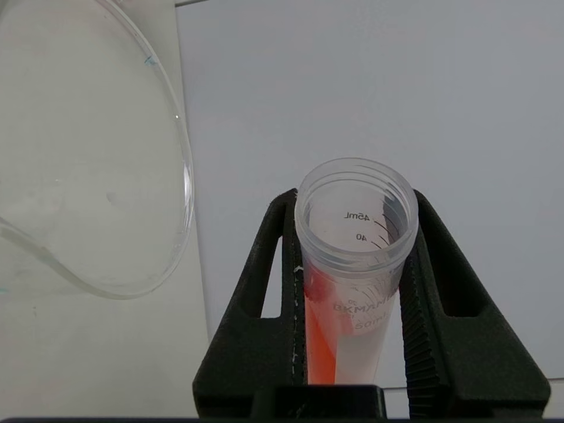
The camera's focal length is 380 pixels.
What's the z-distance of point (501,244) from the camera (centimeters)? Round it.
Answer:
around 32 centimeters
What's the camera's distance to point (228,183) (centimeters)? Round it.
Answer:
around 38 centimeters
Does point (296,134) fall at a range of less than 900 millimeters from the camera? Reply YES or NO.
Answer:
YES
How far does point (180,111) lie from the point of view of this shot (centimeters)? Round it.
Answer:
around 38 centimeters
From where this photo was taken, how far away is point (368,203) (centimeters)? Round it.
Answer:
around 12 centimeters
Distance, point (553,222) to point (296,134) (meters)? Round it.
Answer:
around 0.24 meters
